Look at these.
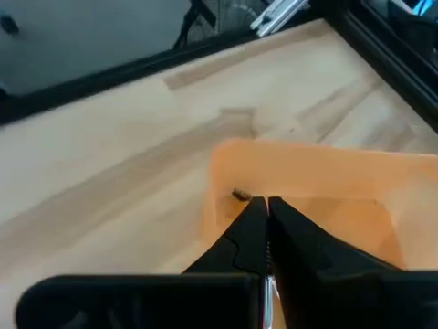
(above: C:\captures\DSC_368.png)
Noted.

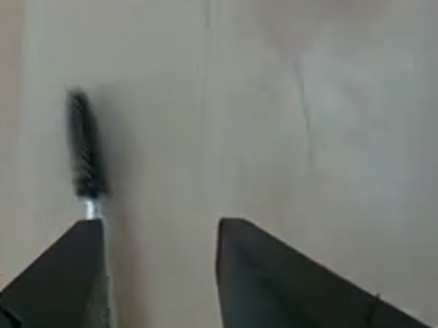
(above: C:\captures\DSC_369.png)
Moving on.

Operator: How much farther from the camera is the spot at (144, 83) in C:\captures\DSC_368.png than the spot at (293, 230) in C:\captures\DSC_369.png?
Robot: 11.1 cm
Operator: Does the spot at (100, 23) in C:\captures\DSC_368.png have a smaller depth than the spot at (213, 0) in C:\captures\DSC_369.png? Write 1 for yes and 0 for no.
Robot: 0
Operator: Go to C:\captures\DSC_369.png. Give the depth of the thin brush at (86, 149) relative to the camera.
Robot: 14.6 cm
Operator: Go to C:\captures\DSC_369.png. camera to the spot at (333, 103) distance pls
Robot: 15.2 cm
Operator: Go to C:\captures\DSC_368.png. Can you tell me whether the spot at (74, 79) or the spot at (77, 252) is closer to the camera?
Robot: The spot at (77, 252)
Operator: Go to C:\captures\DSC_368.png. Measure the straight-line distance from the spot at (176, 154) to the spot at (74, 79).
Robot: 10.3 cm
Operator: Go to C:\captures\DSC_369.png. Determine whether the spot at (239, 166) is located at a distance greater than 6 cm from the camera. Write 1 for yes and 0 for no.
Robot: 1
